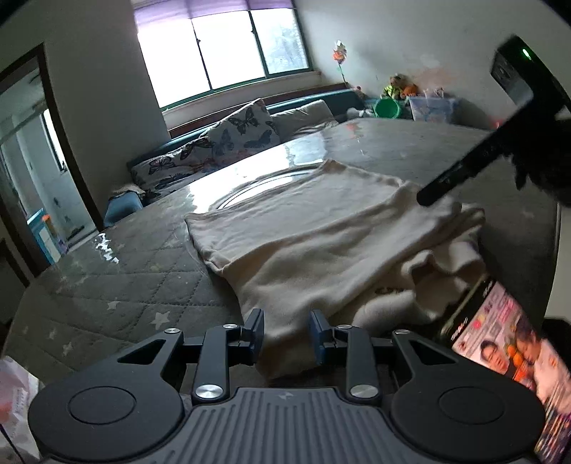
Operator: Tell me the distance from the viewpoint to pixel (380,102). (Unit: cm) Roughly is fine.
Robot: Approximately 201 centimetres.
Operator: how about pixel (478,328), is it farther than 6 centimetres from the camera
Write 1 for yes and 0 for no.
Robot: 1
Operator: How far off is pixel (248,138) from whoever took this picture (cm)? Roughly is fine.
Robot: About 185 centimetres.
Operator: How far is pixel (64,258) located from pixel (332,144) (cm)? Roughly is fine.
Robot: roughly 72 centimetres
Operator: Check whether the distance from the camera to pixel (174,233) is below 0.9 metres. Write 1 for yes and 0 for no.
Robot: 1
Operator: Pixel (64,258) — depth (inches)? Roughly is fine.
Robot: It's 19 inches away.
